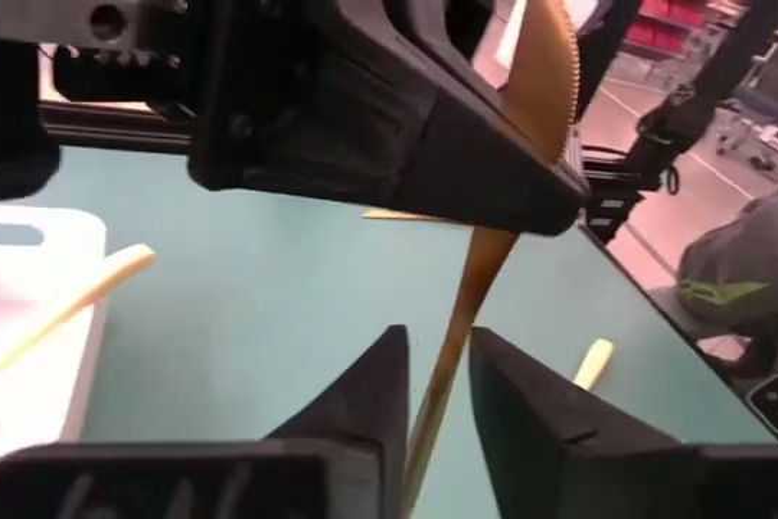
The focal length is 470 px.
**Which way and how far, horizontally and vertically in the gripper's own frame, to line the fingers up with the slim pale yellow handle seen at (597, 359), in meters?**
right by 0.18 and down by 0.18

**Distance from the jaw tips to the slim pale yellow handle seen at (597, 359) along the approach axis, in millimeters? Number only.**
286

